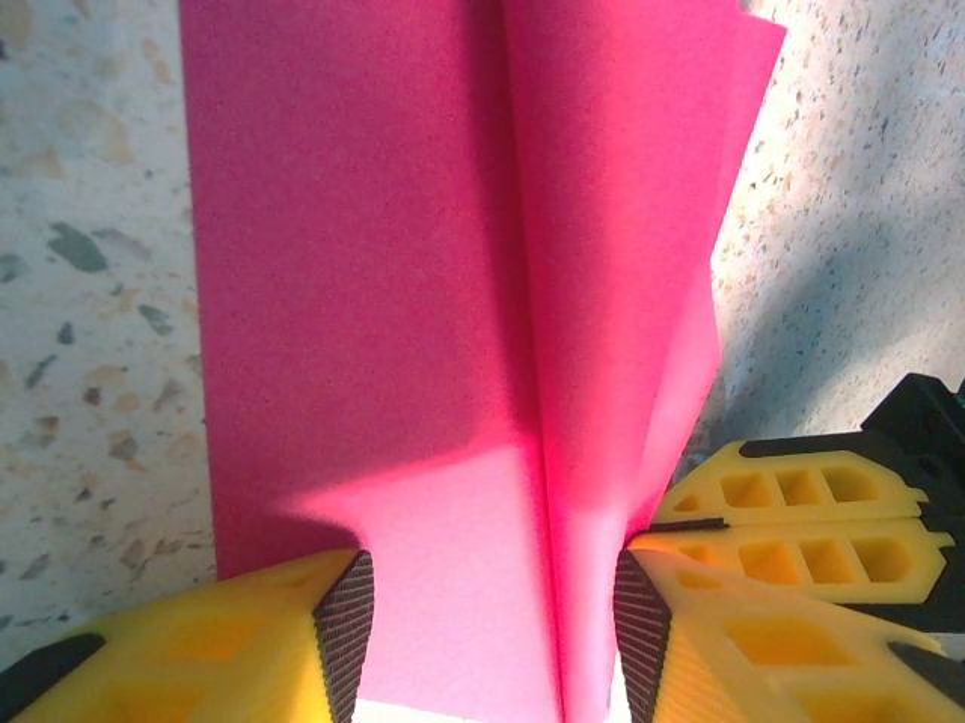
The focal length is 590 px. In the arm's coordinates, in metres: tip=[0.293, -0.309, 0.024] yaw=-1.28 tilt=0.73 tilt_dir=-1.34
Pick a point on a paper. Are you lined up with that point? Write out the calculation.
Paper: pixel (392, 300)
Spot straight below the gripper: (445, 534)
Error right in the picture ≈ -0.005 m
Error up in the picture ≈ 0.045 m
Picture right, in the arm's axes = (cos(yaw), sin(yaw)) = (cos(-1.28), sin(-1.28)) = (0.287, -0.958)
Picture up, in the arm's axes = (-sin(yaw), cos(yaw)) = (0.958, 0.287)
Move = error right × picture right + error up × picture up = -0.005 × (0.287, -0.958) + 0.045 × (0.958, 0.287) = (0.042, 0.018) m
Target = tip + move = (0.293, -0.309) + (0.042, 0.018) = (0.335, -0.291) m
Length of the move = √(0.042² + 0.018²) = 0.046 m
Lined up (within 0.02 m)? 0.046 ≥ 0.02, so no
